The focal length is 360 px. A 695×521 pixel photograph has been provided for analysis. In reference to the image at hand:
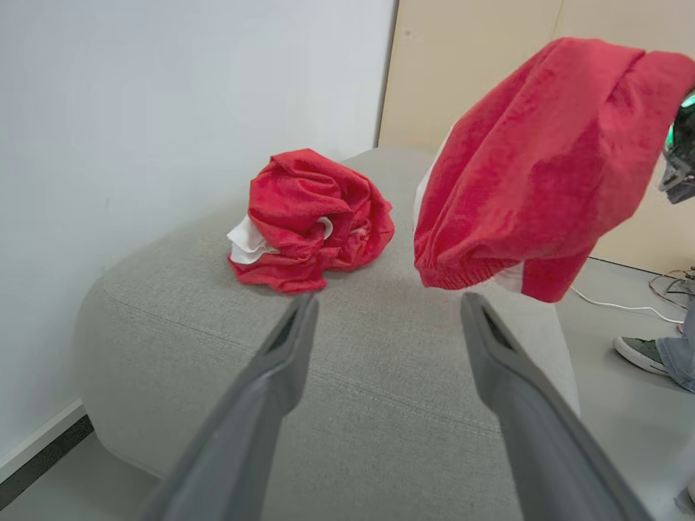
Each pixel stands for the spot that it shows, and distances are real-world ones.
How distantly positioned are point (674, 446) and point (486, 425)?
2.250 feet

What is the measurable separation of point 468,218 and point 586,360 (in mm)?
877

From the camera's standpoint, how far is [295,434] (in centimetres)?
30.8

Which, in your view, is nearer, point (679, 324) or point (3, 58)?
point (3, 58)

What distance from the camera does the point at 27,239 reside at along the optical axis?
434 millimetres

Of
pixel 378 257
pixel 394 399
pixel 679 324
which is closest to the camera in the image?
pixel 394 399

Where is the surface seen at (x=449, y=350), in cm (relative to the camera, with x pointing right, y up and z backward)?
(9.6, -8.5, -32.0)

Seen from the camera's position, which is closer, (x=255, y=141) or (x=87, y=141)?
(x=87, y=141)

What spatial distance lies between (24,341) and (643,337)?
4.531ft

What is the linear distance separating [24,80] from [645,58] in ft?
1.801

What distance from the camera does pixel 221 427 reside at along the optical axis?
6.7 cm

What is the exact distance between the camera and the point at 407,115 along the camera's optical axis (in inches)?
53.40

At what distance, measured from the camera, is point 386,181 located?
697 mm

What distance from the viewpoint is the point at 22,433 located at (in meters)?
0.474

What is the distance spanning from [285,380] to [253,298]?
29.2cm

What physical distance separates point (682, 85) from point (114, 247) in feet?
2.113

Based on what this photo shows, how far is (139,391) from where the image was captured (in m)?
0.362

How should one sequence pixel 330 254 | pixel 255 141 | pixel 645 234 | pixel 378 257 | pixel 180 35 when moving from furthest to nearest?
1. pixel 645 234
2. pixel 255 141
3. pixel 180 35
4. pixel 378 257
5. pixel 330 254

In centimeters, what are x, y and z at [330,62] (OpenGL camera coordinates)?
(-4.4, 53.1, -96.8)

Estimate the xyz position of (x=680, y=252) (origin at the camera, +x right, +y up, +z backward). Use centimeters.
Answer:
(129.0, 3.6, -122.4)

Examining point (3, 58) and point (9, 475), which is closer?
point (3, 58)

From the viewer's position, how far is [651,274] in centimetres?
130.0

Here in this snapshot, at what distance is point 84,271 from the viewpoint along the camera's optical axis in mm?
511
